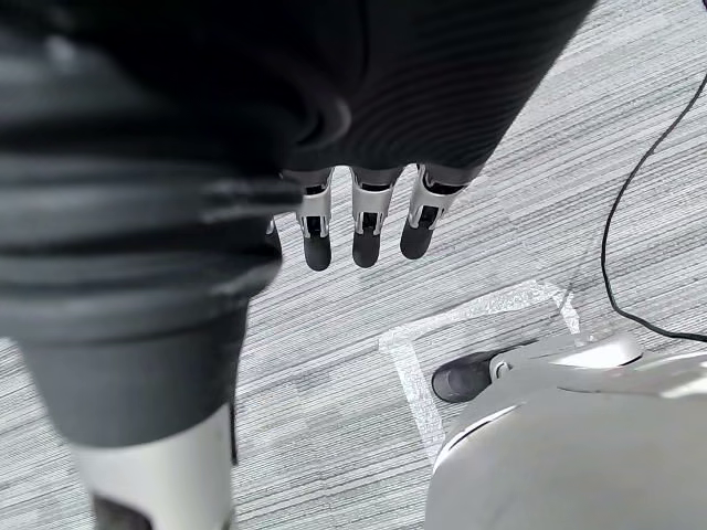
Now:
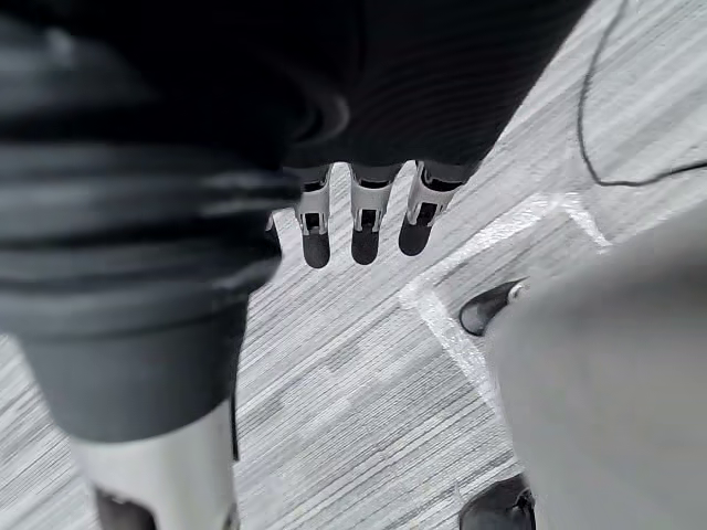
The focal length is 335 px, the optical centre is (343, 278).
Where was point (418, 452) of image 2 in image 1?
[355, 491]
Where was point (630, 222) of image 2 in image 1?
[614, 333]
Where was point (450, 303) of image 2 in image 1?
[425, 359]
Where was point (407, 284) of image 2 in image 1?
[389, 330]
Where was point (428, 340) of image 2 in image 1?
[394, 389]
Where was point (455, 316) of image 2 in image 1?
[426, 373]
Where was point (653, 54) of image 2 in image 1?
[683, 178]
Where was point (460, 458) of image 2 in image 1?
[392, 510]
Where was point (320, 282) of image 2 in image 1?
[312, 304]
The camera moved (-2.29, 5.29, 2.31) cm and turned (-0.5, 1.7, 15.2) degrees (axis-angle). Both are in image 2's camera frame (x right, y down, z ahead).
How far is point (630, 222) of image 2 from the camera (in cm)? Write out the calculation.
Same point in image 1: (614, 333)
Lens distortion: small
Corrected for the turn = (614, 333) rotated by (0.5, -1.7, -15.2) degrees = (602, 259)
Shift in y = 259 - 222 = 37 px
Pixels from centre = 259 - 278 = -19 px
Depth = (focal length * move down - pixels from centre * move ahead) / shift = (335 * 5.29 - (-19) * 2.31) / 37 = (1772.15 - (-43.89)) / 37 = 1816.04 / 37 = 49.1 cm
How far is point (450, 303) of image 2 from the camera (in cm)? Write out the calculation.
Same point in image 1: (425, 359)
Lens distortion: small
Corrected for the turn = (425, 359) rotated by (0.5, -1.7, -15.2) degrees = (432, 333)
Shift in y = 333 - 303 = 30 px
Pixels from centre = 333 - 278 = 55 px
Depth = (focal length * move down - pixels from centre * move ahead) / shift = (335 * 5.29 - 55 * 2.31) / 30 = (1772.15 - 127.05) / 30 = 1645.1 / 30 = 54.8 cm
